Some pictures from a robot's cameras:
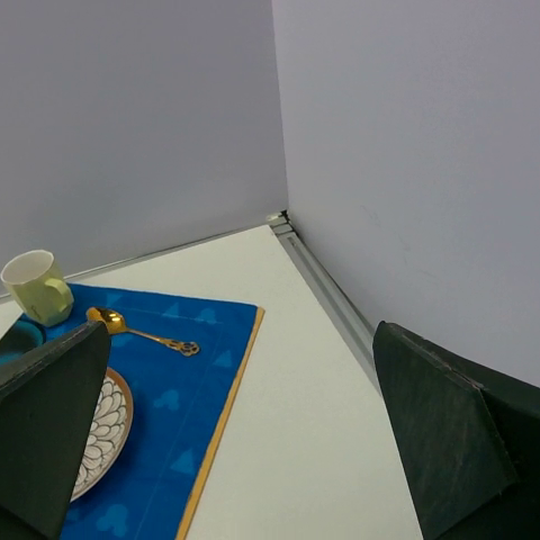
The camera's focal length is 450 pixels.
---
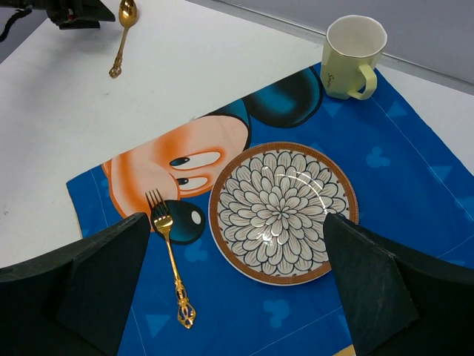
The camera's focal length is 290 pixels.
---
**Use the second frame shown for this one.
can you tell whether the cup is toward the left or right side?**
right

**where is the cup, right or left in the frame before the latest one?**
left

